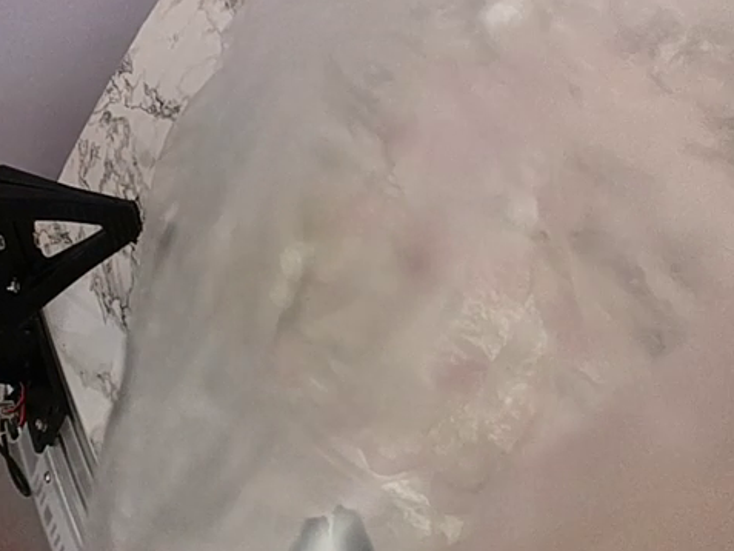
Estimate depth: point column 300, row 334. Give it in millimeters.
Approx. 257 millimeters
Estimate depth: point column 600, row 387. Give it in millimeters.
Approx. 175 millimeters
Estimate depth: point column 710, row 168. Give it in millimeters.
Approx. 165 millimeters
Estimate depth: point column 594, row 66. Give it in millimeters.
Approx. 198 millimeters
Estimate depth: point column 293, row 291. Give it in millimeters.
Approx. 266 millimeters
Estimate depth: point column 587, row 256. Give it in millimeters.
Approx. 188 millimeters
